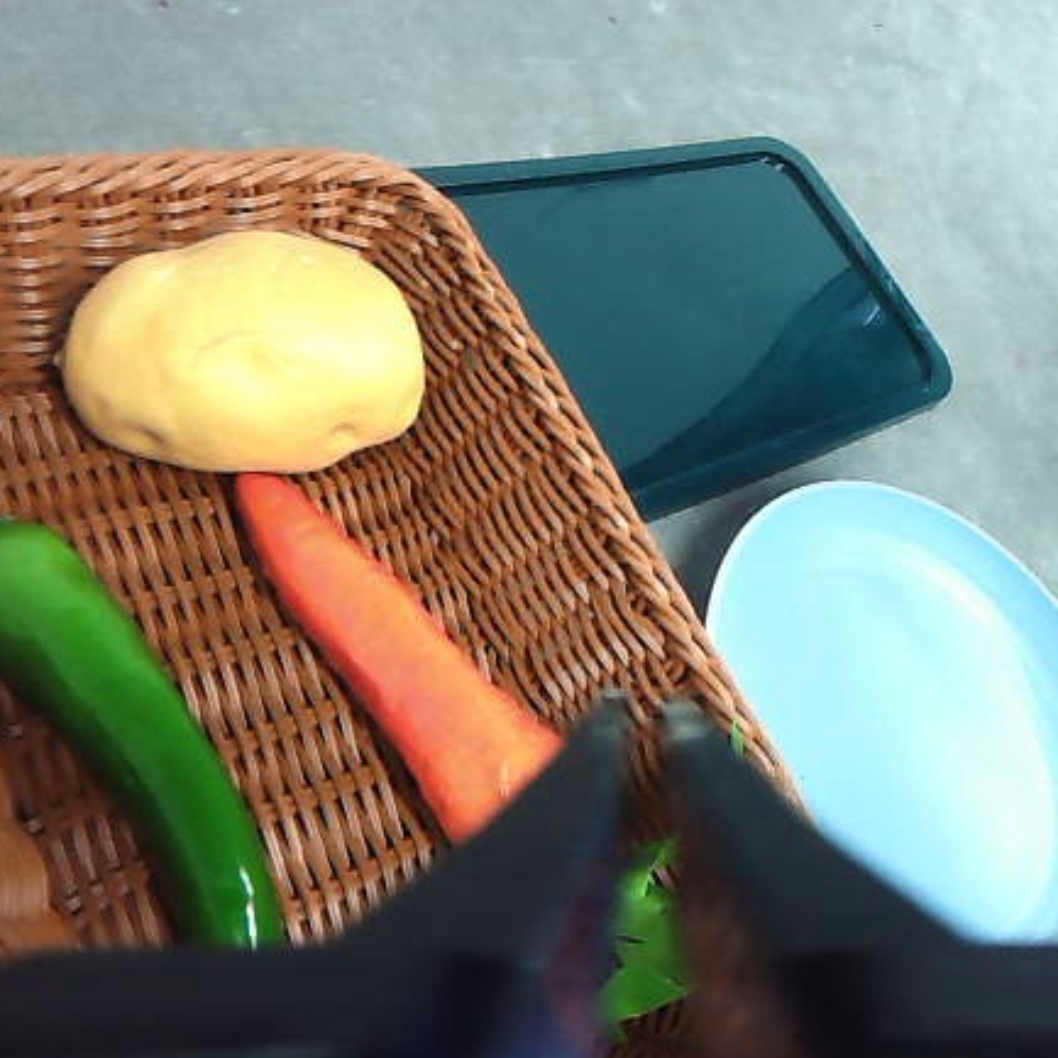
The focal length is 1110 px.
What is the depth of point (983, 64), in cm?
75.8
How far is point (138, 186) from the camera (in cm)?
30.0
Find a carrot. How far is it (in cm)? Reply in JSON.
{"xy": [399, 641], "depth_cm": 29.0}
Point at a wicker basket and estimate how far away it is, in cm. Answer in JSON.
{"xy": [511, 472], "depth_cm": 33.7}
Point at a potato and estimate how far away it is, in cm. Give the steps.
Location: (240, 350)
Endpoints: (243, 233), (243, 470)
Apparent size = 470 - 233 = 237 px
Physical size ≈ 6.3 cm
Depth = focal length * physical size / apparent size = 1110 * 6.3 / 237 = 29.5 cm
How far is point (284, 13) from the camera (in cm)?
45.1
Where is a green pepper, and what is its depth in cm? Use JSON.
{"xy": [94, 675], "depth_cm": 25.0}
